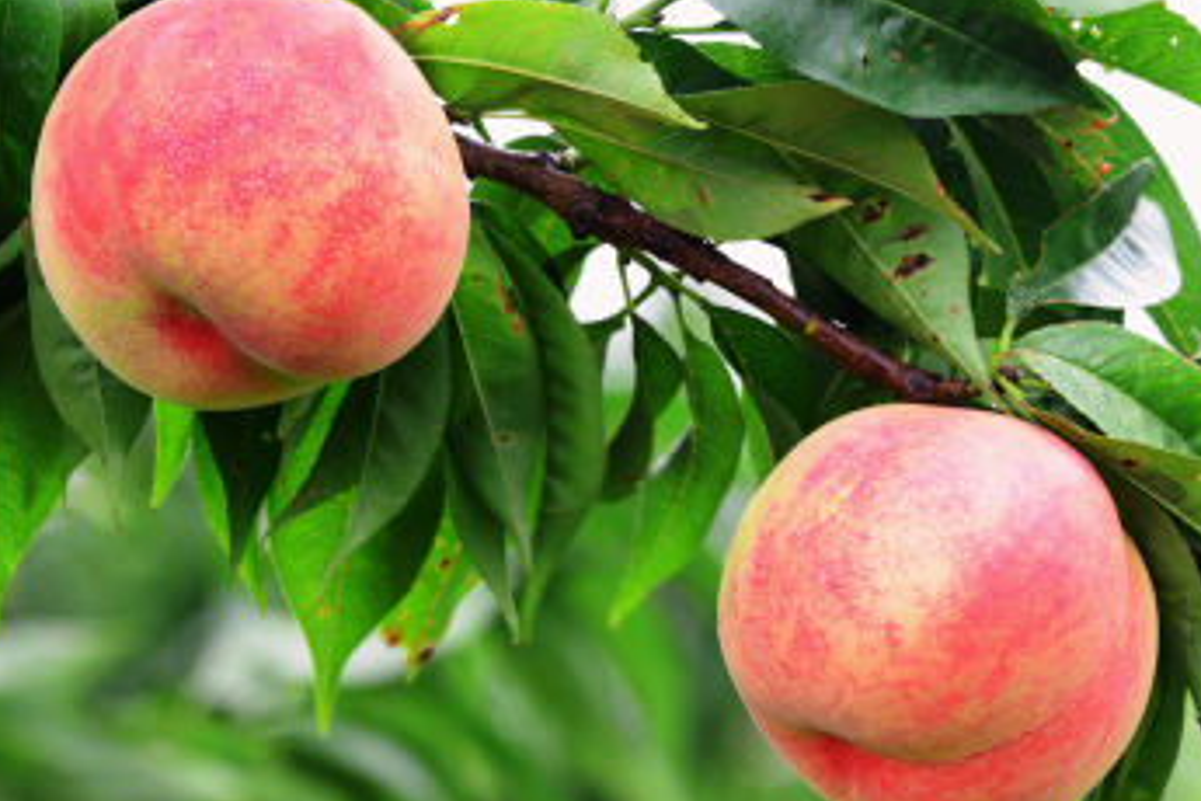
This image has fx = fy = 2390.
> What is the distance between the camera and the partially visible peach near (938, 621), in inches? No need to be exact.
16in
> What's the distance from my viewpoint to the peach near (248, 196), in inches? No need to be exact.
15in
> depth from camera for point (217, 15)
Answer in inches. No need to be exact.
16in
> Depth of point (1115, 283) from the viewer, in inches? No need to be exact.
18in
